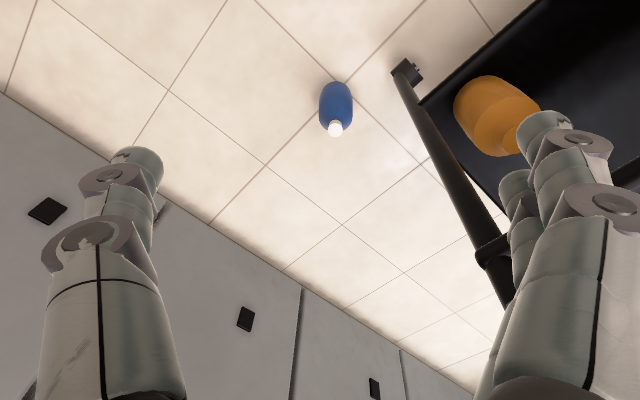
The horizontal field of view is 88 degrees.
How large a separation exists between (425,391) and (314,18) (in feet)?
5.922

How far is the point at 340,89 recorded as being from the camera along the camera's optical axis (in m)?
1.014

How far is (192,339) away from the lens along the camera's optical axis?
3.369 feet

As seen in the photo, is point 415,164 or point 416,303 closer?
point 415,164

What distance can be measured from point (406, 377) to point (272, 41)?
1.656 m

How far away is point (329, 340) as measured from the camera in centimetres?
145.3

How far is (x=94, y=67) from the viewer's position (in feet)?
3.597

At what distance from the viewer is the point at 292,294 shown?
146.4 centimetres

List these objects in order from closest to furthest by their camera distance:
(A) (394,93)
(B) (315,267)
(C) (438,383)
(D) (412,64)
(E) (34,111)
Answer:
(D) (412,64) → (A) (394,93) → (E) (34,111) → (B) (315,267) → (C) (438,383)

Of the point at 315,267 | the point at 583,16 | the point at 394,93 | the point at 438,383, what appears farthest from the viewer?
the point at 438,383

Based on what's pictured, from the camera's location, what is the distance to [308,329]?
1404mm

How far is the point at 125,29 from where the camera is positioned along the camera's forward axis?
1.026 meters

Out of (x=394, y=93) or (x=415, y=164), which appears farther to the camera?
(x=415, y=164)

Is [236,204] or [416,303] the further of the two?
[416,303]

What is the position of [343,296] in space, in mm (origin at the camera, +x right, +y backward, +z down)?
(121, -1708, 499)

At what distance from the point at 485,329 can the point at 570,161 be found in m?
2.056

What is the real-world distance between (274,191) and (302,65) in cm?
50.7

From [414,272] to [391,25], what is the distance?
1080 mm

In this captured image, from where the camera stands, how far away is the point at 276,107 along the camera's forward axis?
3.762ft

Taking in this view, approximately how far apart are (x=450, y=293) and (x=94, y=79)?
1.752 meters

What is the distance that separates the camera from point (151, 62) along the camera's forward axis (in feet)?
3.540

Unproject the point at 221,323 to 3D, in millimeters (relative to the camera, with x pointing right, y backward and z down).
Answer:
(-337, -1131, 422)

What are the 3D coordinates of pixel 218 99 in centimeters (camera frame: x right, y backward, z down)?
(-35.0, -114.0, -34.6)
